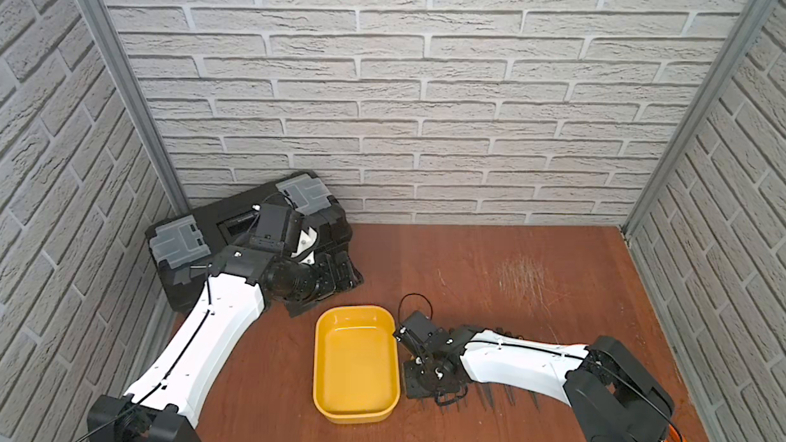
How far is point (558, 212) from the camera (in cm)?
124.6
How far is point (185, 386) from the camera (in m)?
0.46
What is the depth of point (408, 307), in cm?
107.1
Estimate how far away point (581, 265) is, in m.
1.16
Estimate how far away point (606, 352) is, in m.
0.53
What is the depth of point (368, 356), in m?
0.98
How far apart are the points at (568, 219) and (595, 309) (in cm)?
28.9
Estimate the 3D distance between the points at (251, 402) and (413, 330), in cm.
40.0
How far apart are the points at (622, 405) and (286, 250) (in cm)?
47.5
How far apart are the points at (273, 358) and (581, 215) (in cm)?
88.5
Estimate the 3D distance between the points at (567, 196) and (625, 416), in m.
0.82
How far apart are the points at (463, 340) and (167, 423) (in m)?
0.41
